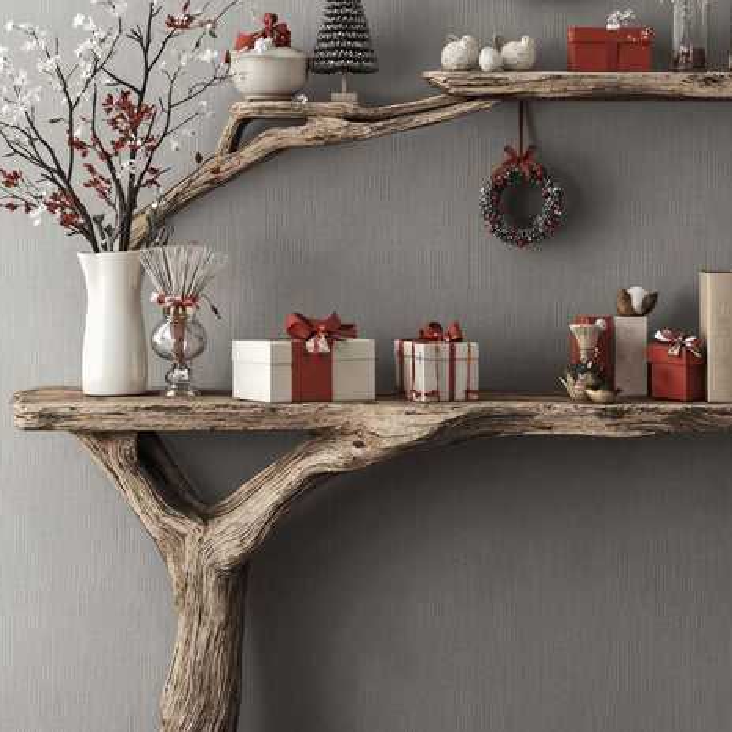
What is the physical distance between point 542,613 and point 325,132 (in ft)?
3.56

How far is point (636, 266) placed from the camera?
3.31m

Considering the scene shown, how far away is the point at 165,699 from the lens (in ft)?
10.5

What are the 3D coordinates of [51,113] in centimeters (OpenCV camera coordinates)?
(-65, -52, 337)

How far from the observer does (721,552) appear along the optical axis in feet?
11.0

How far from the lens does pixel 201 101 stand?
11.0 ft

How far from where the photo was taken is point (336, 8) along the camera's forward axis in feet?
10.5

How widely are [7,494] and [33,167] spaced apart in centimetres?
68

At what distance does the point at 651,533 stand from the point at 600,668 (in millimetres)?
299

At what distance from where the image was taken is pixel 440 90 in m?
3.25

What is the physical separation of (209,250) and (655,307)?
914 millimetres

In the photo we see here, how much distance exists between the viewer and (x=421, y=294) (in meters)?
3.34

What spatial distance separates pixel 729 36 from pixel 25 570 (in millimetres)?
1821

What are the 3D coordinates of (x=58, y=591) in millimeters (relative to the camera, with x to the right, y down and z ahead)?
(-633, 465, 3411)

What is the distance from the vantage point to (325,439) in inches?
121

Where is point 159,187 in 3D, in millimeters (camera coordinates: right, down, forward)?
(-419, -364, 3325)

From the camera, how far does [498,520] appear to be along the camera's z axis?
3.38m

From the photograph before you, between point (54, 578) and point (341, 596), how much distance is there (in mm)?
595
